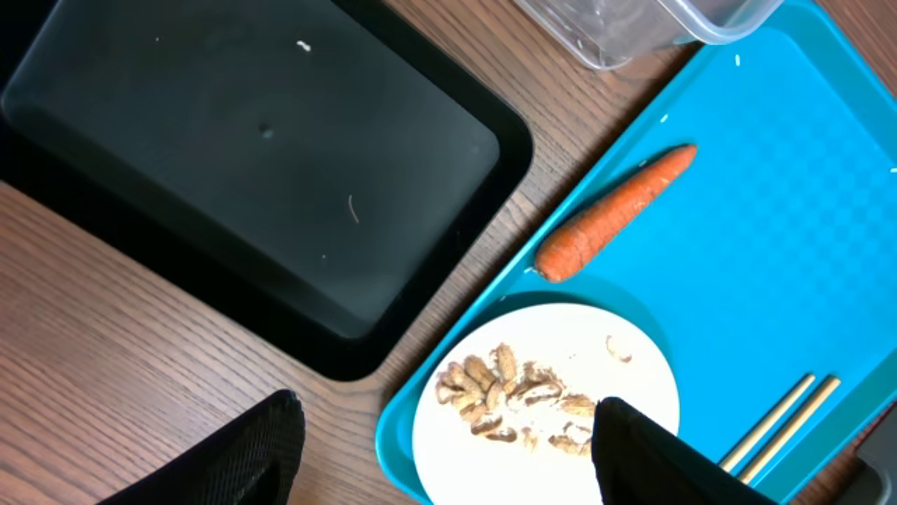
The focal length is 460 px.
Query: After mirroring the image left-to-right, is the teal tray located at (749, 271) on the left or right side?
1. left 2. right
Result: 1
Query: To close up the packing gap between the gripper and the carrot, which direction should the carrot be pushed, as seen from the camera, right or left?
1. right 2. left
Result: 2
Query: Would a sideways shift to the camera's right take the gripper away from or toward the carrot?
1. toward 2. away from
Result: 1
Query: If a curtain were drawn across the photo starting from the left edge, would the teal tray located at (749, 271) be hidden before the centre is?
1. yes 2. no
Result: 2
